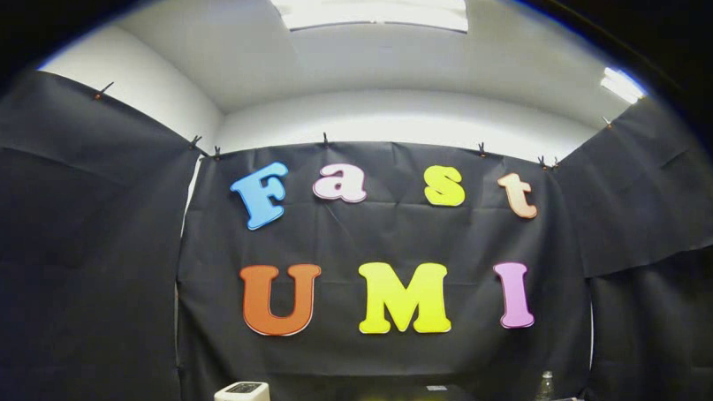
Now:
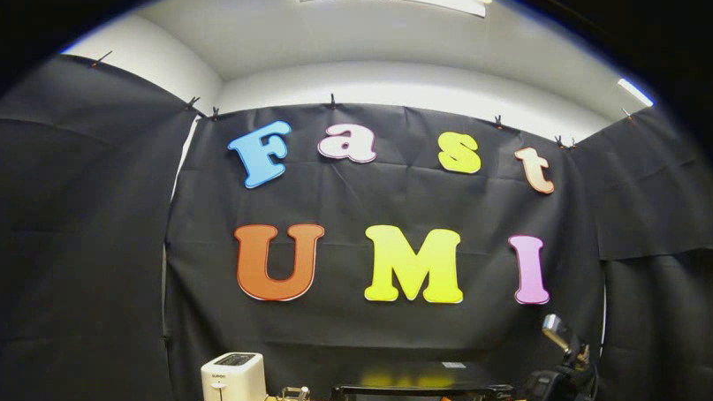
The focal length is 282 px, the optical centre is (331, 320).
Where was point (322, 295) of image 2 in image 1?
[321, 329]
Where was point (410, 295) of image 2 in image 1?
[401, 327]
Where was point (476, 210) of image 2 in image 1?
[462, 241]
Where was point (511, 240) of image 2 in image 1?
[495, 268]
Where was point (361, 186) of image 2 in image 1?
[354, 226]
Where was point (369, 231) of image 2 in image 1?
[362, 269]
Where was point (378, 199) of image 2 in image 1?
[369, 237]
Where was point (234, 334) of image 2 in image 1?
[242, 366]
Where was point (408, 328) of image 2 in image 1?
[400, 356]
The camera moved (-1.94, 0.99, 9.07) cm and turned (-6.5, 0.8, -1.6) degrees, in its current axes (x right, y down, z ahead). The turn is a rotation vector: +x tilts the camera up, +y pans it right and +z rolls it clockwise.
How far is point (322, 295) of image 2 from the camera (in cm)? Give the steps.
Match in image 1: (321, 329)
Lens distortion: small
With the camera's turn undone = (321, 329) rotated by (6.5, -0.8, 1.6) degrees = (317, 297)
Shift in x = 317 - 322 = -5 px, too small to triangulate
Depth by eye ≈ 88.6 cm
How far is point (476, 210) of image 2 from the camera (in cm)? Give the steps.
Match in image 1: (462, 241)
Lens distortion: too large to triangulate
Depth by eye ≈ 86.0 cm
